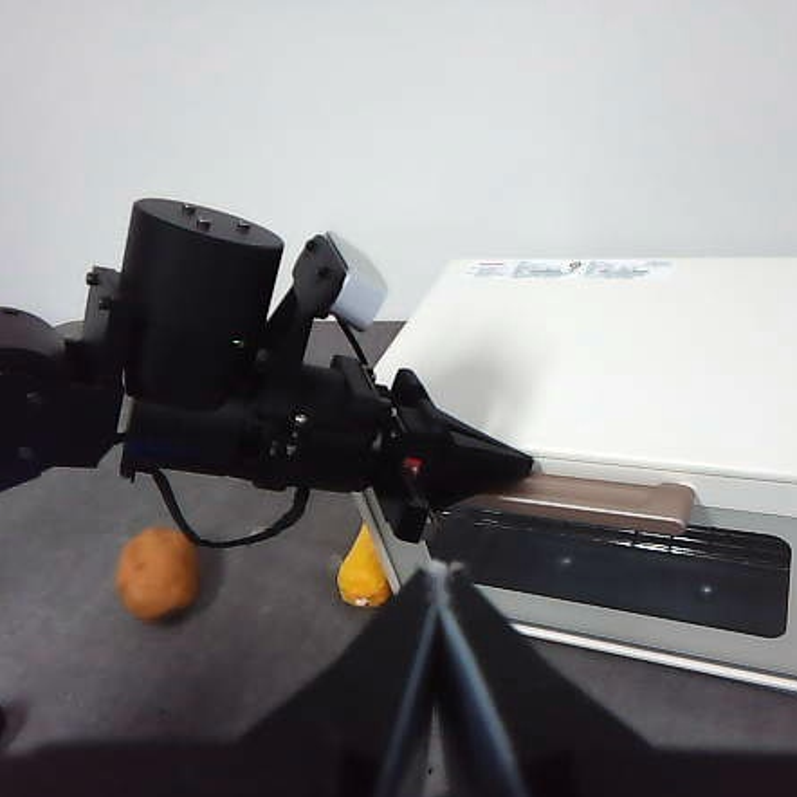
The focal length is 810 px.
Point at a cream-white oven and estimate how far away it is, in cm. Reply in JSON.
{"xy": [765, 494], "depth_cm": 40.0}
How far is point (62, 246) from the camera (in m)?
1.061
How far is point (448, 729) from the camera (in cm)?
11.5
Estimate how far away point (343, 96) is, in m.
0.805
